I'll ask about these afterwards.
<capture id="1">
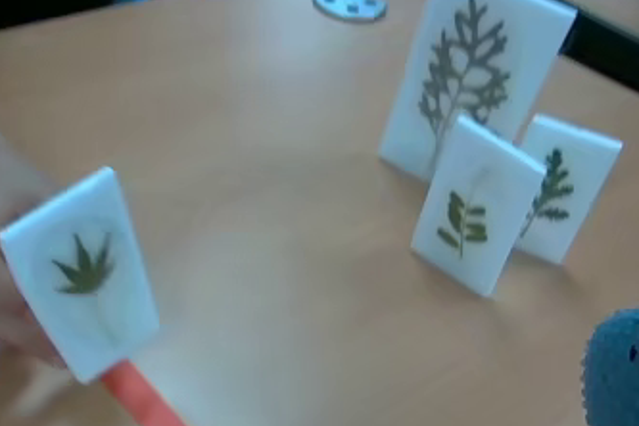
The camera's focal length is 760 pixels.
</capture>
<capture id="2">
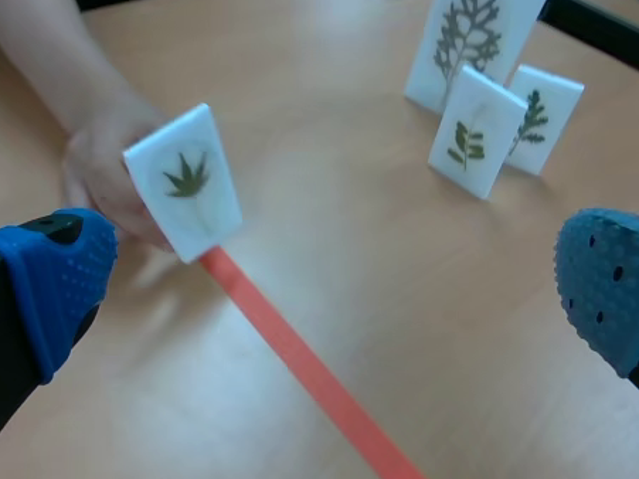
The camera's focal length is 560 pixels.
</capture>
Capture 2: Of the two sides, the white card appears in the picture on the left.
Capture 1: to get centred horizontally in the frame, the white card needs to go right.
